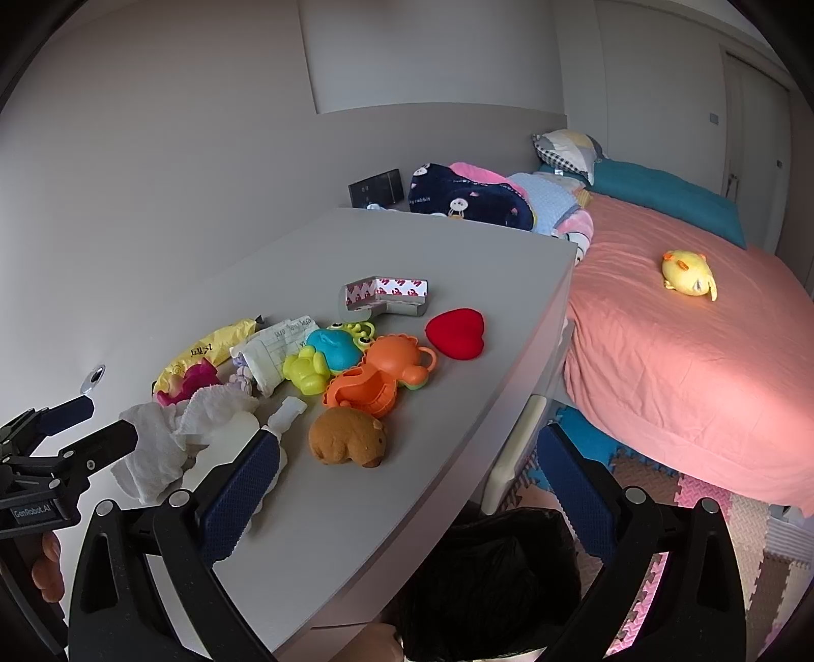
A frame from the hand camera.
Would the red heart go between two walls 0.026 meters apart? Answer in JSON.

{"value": false}

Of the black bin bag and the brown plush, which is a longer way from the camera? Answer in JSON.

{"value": "black bin bag"}

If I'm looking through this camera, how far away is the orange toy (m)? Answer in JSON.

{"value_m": 0.210}

